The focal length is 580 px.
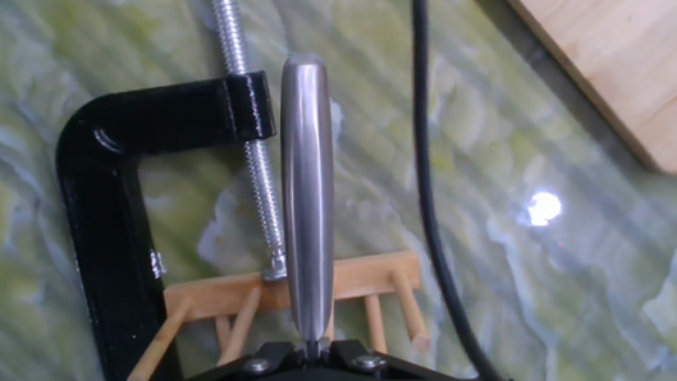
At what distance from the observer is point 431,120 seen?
0.343 meters

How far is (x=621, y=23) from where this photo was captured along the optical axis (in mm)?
317

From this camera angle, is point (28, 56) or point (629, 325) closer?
point (28, 56)

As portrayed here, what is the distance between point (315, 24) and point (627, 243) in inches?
8.98

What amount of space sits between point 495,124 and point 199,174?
0.591 feet

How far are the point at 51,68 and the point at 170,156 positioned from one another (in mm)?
85

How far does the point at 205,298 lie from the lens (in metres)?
0.348

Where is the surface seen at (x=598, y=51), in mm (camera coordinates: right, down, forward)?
(141, -76, 320)

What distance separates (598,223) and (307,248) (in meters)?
0.259

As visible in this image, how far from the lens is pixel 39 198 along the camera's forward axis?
1.155ft

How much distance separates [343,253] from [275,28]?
0.141 meters

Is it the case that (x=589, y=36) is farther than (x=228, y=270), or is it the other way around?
(x=228, y=270)

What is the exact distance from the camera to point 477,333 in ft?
1.204

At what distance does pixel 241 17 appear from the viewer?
33.3 cm

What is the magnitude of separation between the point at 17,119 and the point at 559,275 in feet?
1.122

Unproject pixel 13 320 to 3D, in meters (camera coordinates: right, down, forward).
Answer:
(-0.208, 0.083, 0.367)

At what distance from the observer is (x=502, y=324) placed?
1.201 feet

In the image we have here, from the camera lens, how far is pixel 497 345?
0.369 m

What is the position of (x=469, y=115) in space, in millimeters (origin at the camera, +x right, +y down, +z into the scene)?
(77, -44, 343)

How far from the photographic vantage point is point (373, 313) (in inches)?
13.83

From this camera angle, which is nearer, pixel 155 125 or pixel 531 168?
pixel 155 125
